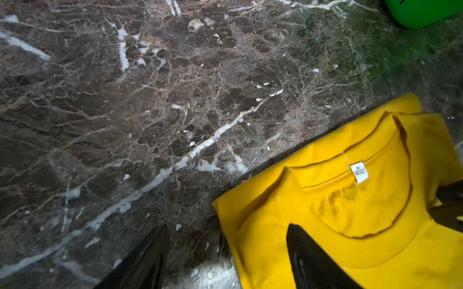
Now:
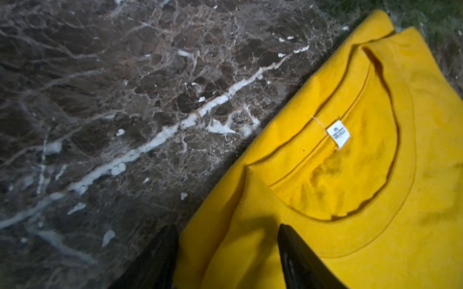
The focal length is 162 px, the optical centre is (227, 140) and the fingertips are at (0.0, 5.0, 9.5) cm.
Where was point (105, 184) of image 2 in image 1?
[114, 220]
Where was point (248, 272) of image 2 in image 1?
out of view
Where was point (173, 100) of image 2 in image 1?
[168, 146]
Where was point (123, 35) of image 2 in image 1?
[127, 96]
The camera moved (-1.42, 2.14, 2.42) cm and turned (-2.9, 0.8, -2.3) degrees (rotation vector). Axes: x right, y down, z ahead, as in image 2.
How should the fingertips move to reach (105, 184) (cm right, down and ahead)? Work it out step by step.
In image 1: (114, 220)
Lens distortion: small, but non-square pixels can throw off triangulation
Depth ≈ 9.4 cm
Right of the camera ≈ -7.1 cm
Down from the camera ≈ 2.4 cm
From the fingertips = (right, down, depth) - fingertips = (-7.1, 2.4, 9.4) - (0.0, 5.0, 9.5) = (-7.1, -2.6, -0.1) cm
Is that point where the fingertips would close? no
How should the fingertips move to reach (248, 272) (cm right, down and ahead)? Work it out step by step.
In image 1: out of view, so can't triangulate
Depth ≈ 8.7 cm
Right of the camera ≈ 1.1 cm
Down from the camera ≈ 6.6 cm
From the fingertips = (right, down, depth) - fingertips = (1.1, 6.6, 8.7) - (0.0, 5.0, 9.5) = (1.1, 1.6, -0.8) cm
Is that point where the fingertips would close? maybe
